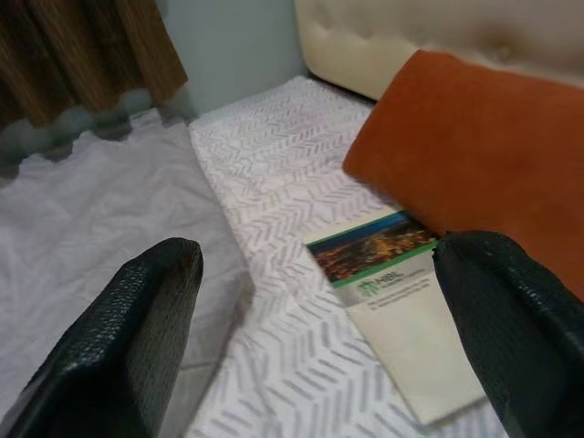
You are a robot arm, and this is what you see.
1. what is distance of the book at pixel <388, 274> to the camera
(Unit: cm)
It's about 47.6 cm away.
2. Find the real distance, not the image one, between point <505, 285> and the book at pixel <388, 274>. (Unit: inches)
Close to 16.5 in.
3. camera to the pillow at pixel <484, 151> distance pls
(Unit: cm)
43.8 cm from the camera.
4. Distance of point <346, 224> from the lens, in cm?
Roughly 56.3 cm from the viewpoint.
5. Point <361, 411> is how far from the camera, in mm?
Estimated at 354 mm.
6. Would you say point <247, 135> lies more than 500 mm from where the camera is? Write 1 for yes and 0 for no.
1
